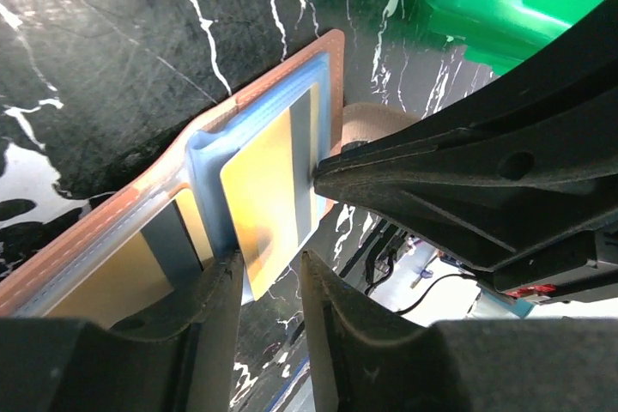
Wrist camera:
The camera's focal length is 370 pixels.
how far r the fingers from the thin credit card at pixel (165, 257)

4.6 centimeters

